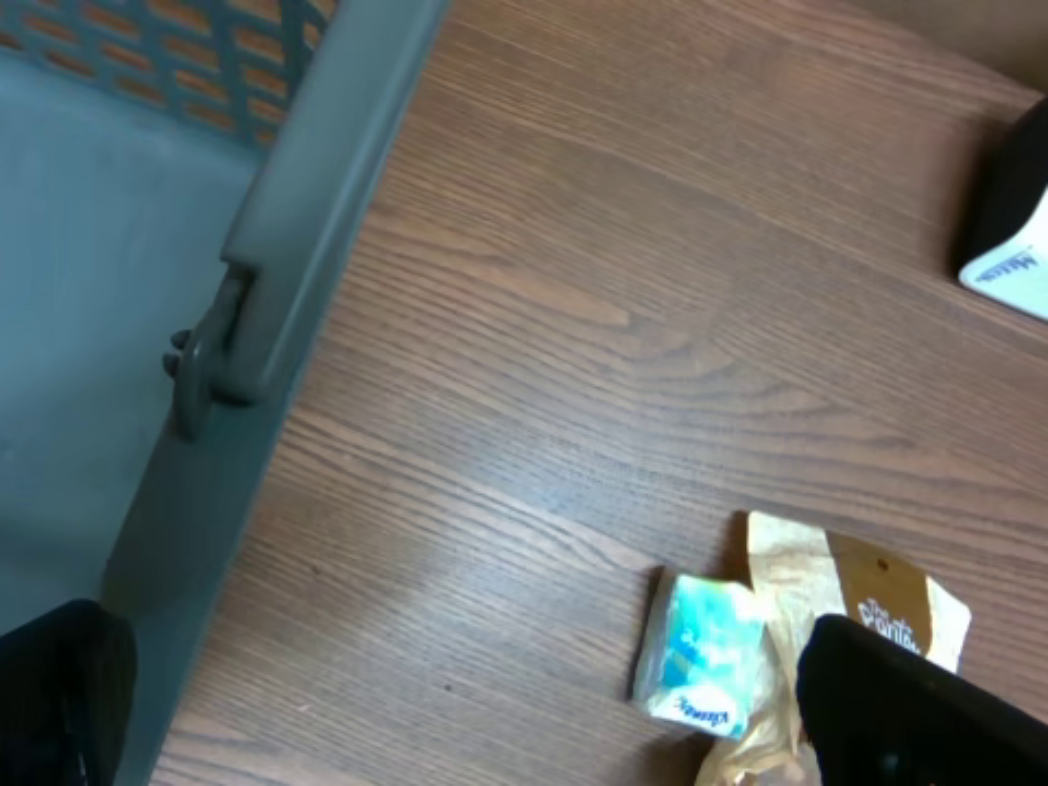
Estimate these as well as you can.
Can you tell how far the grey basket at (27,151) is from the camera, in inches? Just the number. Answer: 14
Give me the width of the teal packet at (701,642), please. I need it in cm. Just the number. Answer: 6
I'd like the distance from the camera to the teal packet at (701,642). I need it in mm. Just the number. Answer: 352
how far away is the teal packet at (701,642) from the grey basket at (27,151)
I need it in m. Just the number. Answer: 0.41
